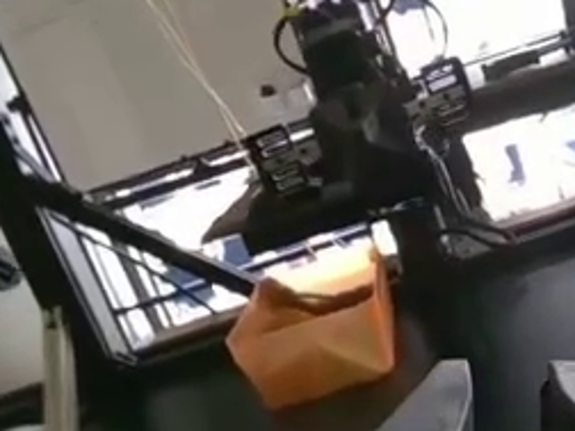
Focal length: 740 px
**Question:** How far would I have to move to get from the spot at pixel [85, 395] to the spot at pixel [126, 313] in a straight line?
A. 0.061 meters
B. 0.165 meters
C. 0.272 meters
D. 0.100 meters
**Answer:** D

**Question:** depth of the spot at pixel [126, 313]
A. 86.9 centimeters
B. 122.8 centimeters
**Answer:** A

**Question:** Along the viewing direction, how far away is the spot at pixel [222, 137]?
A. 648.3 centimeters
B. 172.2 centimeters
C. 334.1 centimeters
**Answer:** C

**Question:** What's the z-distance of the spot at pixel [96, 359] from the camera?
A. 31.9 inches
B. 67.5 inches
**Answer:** A

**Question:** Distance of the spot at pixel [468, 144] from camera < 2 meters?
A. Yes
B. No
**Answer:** A

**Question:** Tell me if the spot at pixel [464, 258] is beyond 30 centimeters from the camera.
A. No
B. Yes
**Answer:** B

